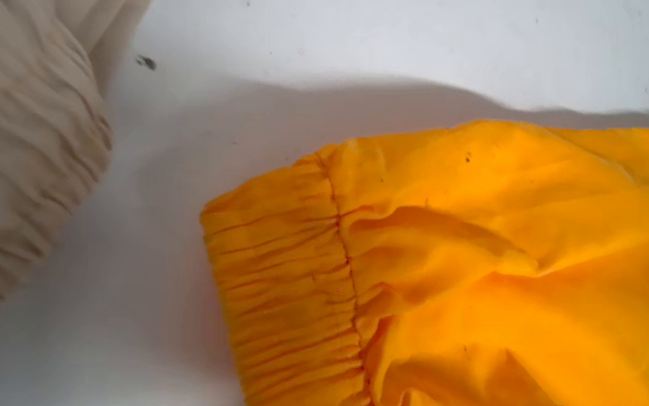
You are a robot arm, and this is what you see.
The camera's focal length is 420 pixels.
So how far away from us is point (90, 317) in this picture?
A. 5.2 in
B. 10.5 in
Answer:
A. 5.2 in
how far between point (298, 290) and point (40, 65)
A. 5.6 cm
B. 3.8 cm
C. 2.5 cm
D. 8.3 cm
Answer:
D. 8.3 cm
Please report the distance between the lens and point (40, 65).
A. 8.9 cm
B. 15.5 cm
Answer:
A. 8.9 cm
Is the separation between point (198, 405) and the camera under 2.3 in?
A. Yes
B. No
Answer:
B. No
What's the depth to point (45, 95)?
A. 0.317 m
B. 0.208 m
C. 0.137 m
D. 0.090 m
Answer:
D. 0.090 m
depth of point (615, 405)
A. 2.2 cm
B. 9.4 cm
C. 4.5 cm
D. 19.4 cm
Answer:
D. 19.4 cm
